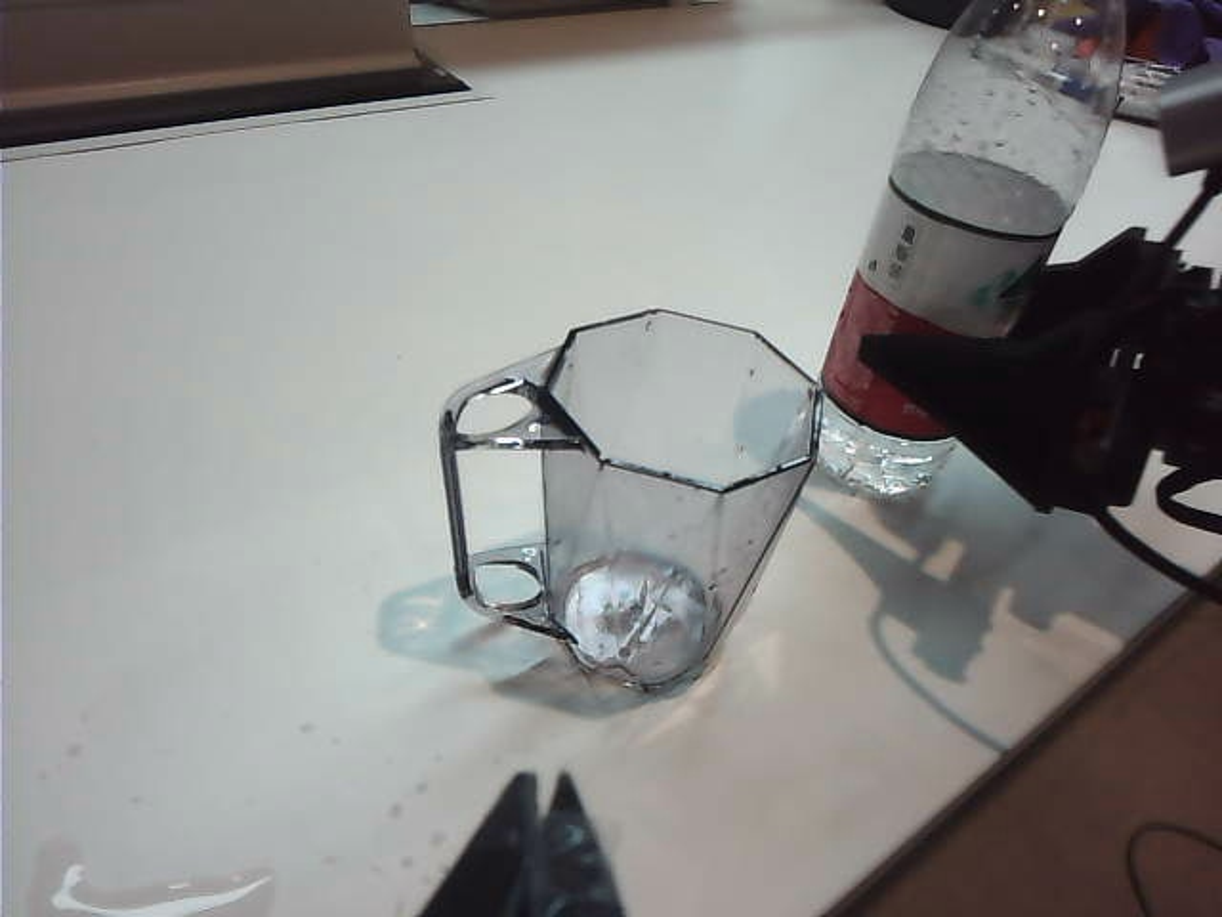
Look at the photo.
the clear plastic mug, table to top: 10.3 centimeters.
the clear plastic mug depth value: 29.2 centimeters.
